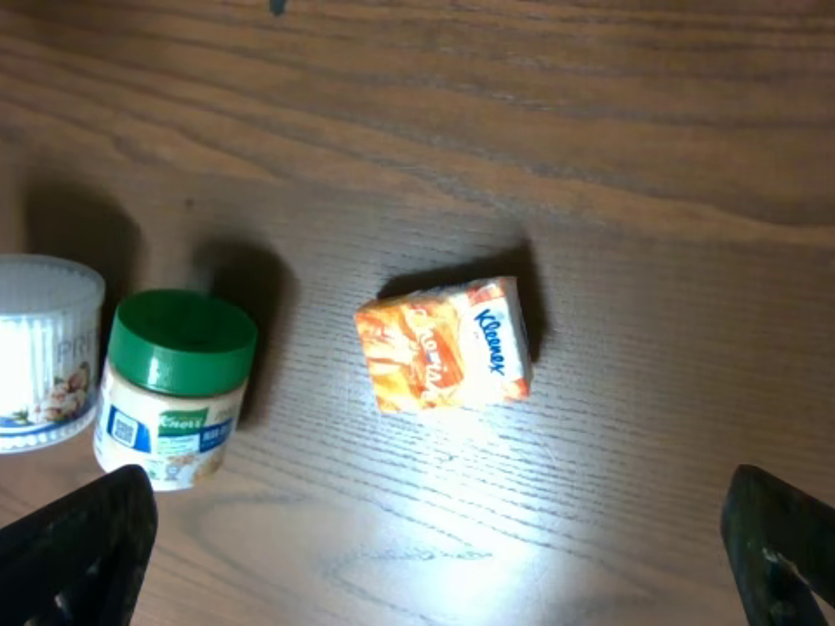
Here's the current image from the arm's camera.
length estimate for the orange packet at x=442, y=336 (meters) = 0.073
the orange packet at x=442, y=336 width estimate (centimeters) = 5.2
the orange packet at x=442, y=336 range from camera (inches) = 9.7
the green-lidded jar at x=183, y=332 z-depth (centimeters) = 26.2
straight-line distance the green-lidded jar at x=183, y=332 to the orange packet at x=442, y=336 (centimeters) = 12.1
